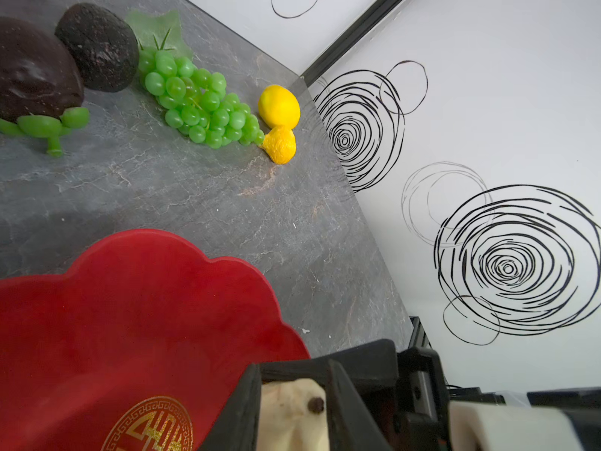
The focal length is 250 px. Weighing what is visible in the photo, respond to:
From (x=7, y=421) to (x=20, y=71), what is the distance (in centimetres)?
17.9

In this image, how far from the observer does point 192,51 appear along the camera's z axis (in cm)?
37.3

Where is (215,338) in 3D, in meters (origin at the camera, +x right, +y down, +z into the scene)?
(-0.075, 0.093, 0.218)

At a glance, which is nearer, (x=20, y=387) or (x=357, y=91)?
(x=20, y=387)

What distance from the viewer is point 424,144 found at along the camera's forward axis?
25.61 inches

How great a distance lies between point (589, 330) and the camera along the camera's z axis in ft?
1.748

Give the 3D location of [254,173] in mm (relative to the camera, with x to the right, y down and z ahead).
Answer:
(-69, -73, 377)

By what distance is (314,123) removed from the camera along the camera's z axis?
66.1 centimetres

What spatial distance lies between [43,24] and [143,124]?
101mm

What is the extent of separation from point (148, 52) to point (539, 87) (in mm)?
710

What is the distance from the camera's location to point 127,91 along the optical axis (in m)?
0.259

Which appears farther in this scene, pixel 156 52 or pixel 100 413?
pixel 156 52

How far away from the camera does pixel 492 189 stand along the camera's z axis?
59.0 cm

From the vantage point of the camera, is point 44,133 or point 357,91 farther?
point 357,91

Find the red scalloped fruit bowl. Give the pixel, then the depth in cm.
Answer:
(92,312), 15.1 cm

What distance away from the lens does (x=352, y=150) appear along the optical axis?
0.748 meters

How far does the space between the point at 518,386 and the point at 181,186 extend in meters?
0.824

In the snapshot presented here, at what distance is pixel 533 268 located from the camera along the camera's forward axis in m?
0.568
